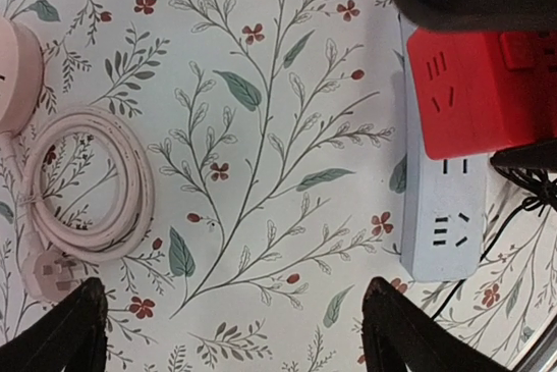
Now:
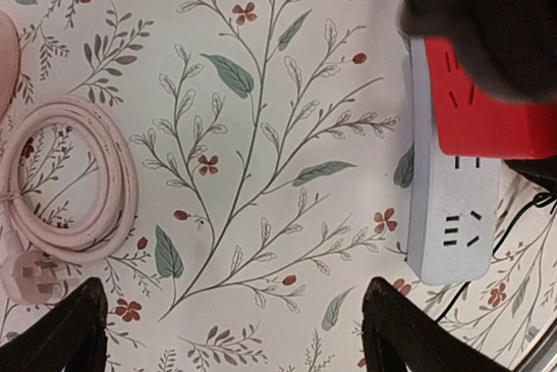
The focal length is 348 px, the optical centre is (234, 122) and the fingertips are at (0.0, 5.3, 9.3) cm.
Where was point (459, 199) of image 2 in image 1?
[448, 201]
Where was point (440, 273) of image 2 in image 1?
[430, 271]
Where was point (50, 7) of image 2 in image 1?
[72, 25]
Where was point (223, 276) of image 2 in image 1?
[232, 275]
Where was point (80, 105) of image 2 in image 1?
[102, 116]
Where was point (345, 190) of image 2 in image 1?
[344, 194]
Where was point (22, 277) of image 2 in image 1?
[43, 275]
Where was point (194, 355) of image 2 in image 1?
[203, 350]
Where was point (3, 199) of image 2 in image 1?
[26, 201]
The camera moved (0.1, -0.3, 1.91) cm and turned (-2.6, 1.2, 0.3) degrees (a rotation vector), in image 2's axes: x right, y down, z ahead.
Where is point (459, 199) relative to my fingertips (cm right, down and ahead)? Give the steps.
Same point in image 1: (448, 201)
Lens distortion: too large to triangulate
Depth by eye ~ 14.3 cm
Right of the camera ~ 11.0 cm
Down from the camera ~ 3.8 cm
From the fingertips = (right, down, depth) - fingertips = (11.0, 3.8, 14.3) - (0.0, 5.3, 9.3) = (11.0, -1.5, 5.0) cm
Between the fingers? no
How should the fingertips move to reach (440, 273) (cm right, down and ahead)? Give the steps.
Same point in image 1: (430, 271)
Lens distortion: large, but it mostly cancels out here
With the camera's turn undone = (430, 271) rotated by (2.6, -1.2, -0.3) degrees = (418, 250)
Disparity in y = 250 - 273 = -23 px
Pixels from centre = 250 - 122 = 128 px
Depth = (focal length * move down - pixels from centre * move ahead) / disparity = (348 * (-0.3) - 128 * 1.91) / (-23) = (-104.4 - 244.48) / (-23) = -348.88 / (-23) = 15.2 cm
Right of the camera ~ 11.1 cm
Down from the camera ~ 8.2 cm
From the fingertips = (right, down, depth) - fingertips = (11.1, 8.2, 15.2) - (0.0, 5.3, 9.3) = (11.1, 2.9, 5.9) cm
Between the fingers? no
